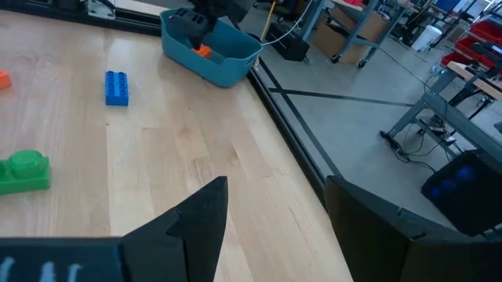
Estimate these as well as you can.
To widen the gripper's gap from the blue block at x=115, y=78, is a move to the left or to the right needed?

right

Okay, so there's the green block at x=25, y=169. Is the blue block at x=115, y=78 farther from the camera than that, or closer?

farther

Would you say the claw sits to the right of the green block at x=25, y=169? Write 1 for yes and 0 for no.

1

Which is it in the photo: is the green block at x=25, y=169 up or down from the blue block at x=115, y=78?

down

